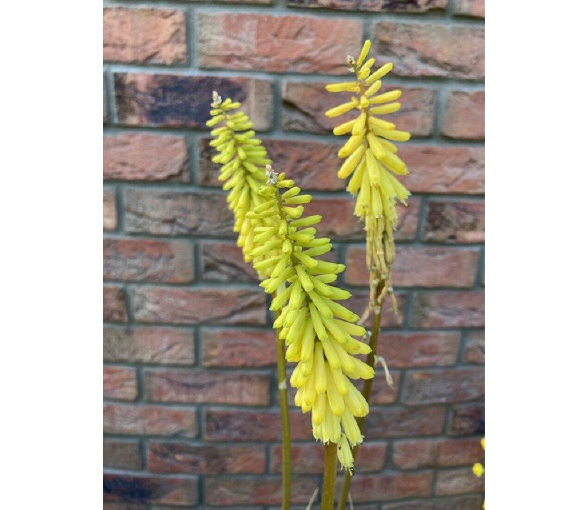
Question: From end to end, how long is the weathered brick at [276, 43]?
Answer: approximately 21.0 cm

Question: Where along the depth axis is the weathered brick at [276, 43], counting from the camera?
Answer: approximately 89.4 cm

